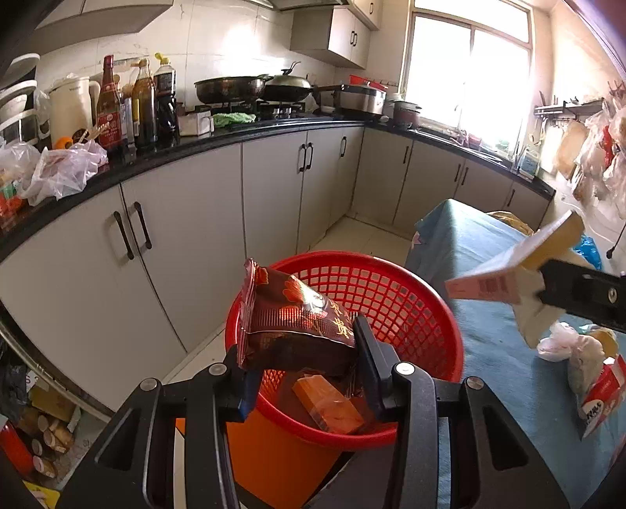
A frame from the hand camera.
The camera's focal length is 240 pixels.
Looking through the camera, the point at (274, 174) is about 859 millimetres away.
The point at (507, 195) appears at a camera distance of 1150 millimetres.
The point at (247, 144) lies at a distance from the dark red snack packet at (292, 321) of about 725 millimetres.
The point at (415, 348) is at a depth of 225 millimetres.
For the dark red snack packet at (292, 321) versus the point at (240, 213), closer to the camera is the dark red snack packet at (292, 321).
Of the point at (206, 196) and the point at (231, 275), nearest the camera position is the point at (206, 196).
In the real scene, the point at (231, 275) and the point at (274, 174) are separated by 416 millimetres, point to point.
